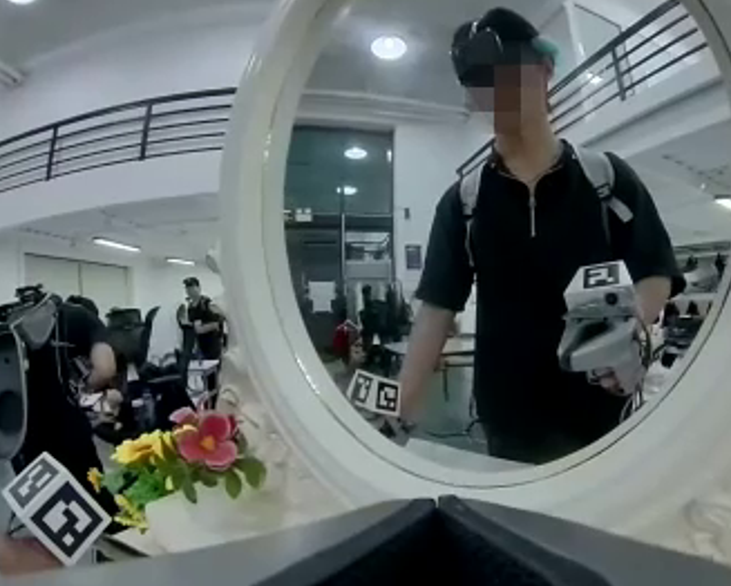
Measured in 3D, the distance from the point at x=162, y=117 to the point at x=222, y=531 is 427 centimetres.
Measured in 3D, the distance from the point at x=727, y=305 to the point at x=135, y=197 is 431 centimetres.
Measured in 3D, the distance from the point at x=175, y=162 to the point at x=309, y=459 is 394 centimetres.
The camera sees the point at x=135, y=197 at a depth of 336 centimetres.
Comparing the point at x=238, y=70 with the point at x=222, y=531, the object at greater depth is the point at x=238, y=70.
